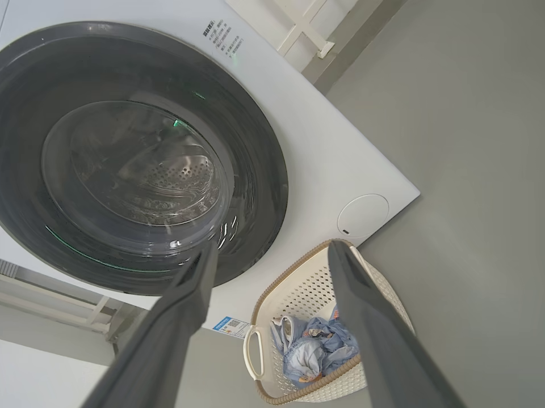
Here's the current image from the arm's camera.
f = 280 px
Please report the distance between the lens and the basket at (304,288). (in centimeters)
about 60.5 cm
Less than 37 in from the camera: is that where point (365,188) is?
yes
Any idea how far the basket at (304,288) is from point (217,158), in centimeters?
about 33.7 cm
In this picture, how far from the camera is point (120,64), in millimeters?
about 321 mm
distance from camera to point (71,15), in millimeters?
about 306 mm
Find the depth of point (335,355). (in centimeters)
about 50.9 cm
